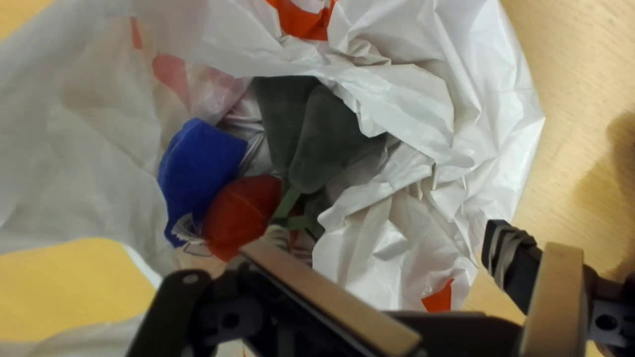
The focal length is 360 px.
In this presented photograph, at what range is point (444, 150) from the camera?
22.7 centimetres

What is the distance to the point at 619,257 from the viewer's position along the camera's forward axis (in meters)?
0.30

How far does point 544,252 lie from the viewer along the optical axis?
0.389 ft

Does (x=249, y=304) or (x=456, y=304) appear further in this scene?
(x=456, y=304)

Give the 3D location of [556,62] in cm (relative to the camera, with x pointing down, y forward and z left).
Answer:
(-8.3, 25.6, -16.7)

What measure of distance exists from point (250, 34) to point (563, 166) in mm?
253

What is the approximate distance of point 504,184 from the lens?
250 millimetres

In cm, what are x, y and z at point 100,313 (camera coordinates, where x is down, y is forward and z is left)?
(17.5, 47.8, 28.5)

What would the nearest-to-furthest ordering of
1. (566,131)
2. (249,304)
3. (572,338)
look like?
(572,338)
(249,304)
(566,131)

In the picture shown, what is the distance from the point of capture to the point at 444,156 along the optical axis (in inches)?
9.09

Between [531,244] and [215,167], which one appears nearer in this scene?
[531,244]

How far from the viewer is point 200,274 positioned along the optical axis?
0.11 m

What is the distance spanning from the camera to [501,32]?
0.663 feet

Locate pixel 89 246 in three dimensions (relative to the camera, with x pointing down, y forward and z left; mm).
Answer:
(79, 434, 273)

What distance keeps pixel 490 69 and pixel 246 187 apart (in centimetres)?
19.1

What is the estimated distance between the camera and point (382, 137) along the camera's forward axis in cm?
27.7

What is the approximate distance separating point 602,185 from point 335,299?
0.29m

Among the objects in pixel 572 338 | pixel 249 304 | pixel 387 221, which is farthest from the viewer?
pixel 387 221

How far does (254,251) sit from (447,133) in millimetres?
150

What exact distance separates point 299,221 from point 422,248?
92mm

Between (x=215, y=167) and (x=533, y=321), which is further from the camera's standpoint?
(x=215, y=167)

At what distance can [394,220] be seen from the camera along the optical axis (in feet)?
0.73

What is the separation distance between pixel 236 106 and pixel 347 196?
12.8 centimetres
